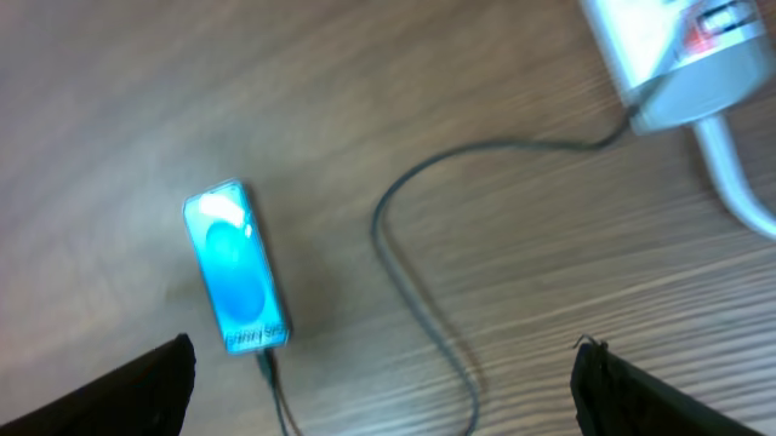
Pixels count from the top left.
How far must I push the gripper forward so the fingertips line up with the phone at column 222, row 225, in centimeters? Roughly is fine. ~24 cm
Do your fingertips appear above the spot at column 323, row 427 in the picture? yes
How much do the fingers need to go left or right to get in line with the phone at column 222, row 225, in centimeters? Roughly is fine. 15 cm to the left
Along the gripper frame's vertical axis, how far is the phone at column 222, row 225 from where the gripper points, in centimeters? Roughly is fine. 8 cm down
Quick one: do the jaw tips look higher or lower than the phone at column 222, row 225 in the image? lower
